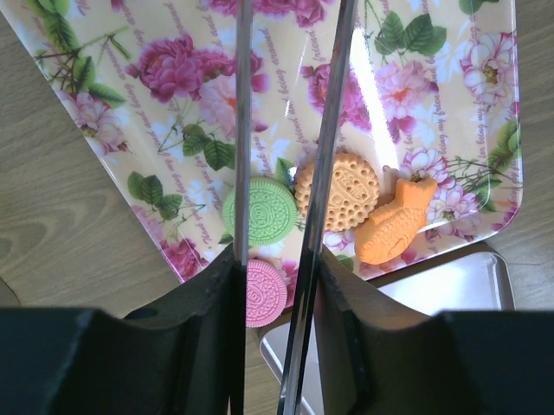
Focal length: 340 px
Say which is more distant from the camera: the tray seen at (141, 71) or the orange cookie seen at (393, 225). The orange cookie is deeper.
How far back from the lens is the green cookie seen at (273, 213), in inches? About 7.9 in.
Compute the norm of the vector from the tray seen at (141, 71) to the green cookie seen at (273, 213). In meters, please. Estimated: 0.102 m.
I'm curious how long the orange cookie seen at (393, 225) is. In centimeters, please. About 6.4 cm, I think.
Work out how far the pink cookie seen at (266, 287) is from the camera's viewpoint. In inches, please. 8.6 in, roughly.
